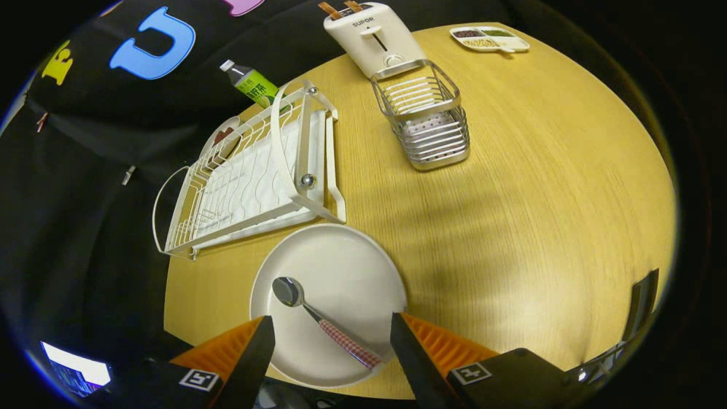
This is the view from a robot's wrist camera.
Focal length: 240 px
The spot at pixel (221, 232) lies at roughly 27.7 cm from the camera.
From the lens, the green-labelled bottle at (251, 83) is about 39.6 cm away.
Seen from the camera, the spoon at (327, 321) lies at a depth of 22.5 cm.
The basket at (427, 115) appears at a camera distance of 18.0 cm.
Along the camera's viewing axis, the spot at pixel (415, 235) is 23.4 cm out.
The distance from the camera to the dish rack at (254, 172) is 41.9 cm.
From the lens, the white plate at (356, 274) is about 24.1 cm away.
